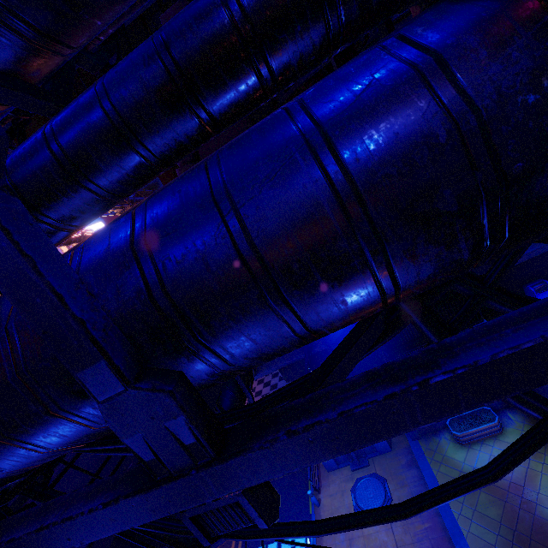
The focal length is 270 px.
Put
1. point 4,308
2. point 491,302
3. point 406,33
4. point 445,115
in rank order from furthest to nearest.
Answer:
point 491,302 > point 4,308 > point 406,33 > point 445,115

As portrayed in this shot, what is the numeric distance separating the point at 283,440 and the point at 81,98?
2406 mm

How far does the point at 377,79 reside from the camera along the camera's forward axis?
1.15 meters

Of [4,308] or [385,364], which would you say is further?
[4,308]

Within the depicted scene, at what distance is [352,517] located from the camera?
8.77 ft

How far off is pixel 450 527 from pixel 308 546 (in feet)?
42.0

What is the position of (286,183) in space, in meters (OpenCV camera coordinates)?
(0.05, -0.39, 1.19)

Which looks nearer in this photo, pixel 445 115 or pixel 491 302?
pixel 445 115

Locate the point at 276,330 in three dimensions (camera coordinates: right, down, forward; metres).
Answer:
(0.01, 0.29, 1.41)

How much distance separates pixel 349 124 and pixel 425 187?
15.8 inches

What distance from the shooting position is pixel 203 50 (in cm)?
164

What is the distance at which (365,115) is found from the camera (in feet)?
3.66

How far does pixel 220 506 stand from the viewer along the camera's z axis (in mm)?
1313

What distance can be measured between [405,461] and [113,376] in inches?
722

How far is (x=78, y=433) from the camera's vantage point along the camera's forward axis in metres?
1.77

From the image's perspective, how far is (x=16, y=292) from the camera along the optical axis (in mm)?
1034

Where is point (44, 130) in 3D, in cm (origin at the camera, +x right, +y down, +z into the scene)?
(-159, -100, 191)

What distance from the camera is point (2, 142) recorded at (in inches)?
40.8

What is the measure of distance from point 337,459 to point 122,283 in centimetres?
1897

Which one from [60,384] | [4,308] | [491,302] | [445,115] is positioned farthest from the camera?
[491,302]

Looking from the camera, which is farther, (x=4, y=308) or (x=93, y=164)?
(x=93, y=164)

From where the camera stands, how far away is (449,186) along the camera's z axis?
1080mm

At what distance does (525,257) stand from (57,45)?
53.1 feet
